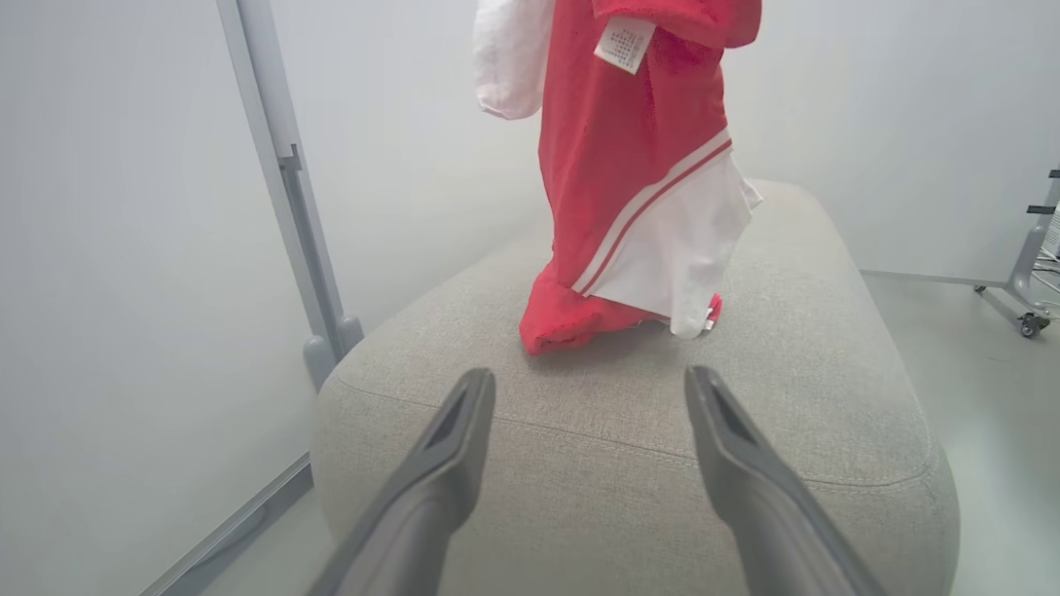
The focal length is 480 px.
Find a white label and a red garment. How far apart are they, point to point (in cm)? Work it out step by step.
White label: pixel (625, 36), depth ~ 24.4 cm
Red garment: pixel (634, 127), depth ~ 28.7 cm
Gap across the image ~ 3.2 cm
Depth gap = 28.7 - 24.4 = 4.3 cm
Straight-line distance = sqrt(gap across the image**2 + depth gap**2) = sqrt(3.2**2 + 4.3**2) = 5.4 cm
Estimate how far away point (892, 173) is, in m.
1.16
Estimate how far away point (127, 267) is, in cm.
44.6
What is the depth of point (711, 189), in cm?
31.1
